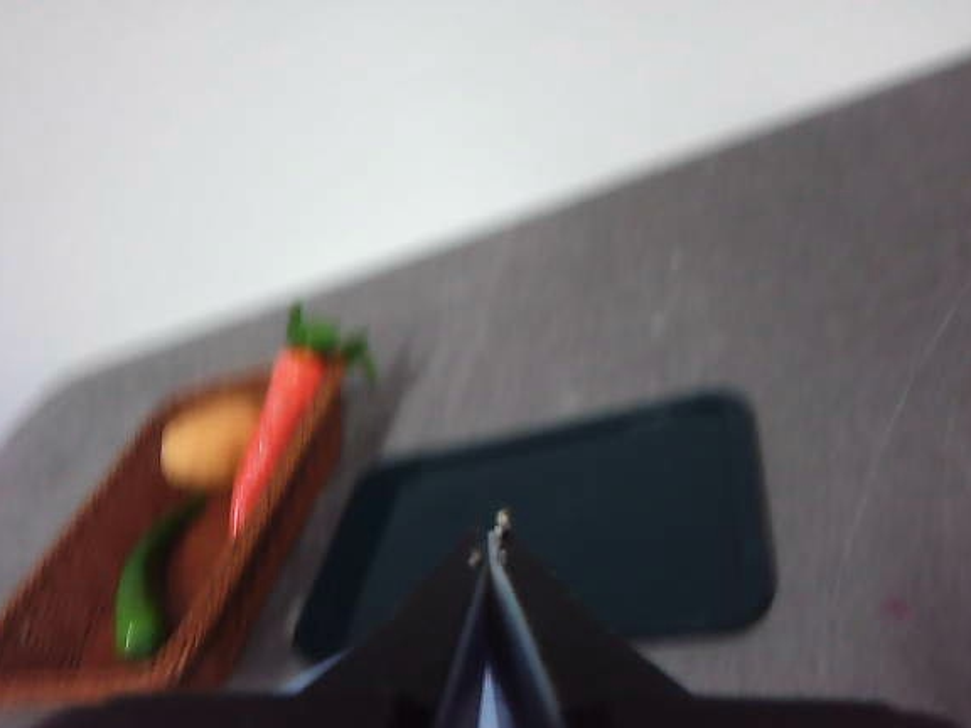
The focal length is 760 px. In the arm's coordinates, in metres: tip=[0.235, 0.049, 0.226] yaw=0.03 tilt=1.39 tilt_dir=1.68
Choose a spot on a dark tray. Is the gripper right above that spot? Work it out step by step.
Dark tray: at (579, 506)
Where the gripper would land: below the image
Error right in the image ~ -0.025 m
Error up in the image ~ 0.241 m
Image right, in the arm's axes = (cos(yaw), sin(yaw)) = (cos(0.03), sin(0.03)) = (1.000, 0.030)
Image up, in the arm's axes = (-sin(yaw), cos(yaw)) = (-0.030, 1.000)
Move = error right * image right + error up * image up = -0.025 * (1.000, 0.030) + 0.241 * (-0.030, 1.000) = (-0.032, 0.240) m
Target = tip + move = (0.235, 0.049) + (-0.032, 0.240) = (0.203, 0.289) m
Length of the move = sqrt((-0.032)**2 + 0.240**2) = 0.242 m
Lined up (within 0.02 m)? 0.242 >= 0.02, so no
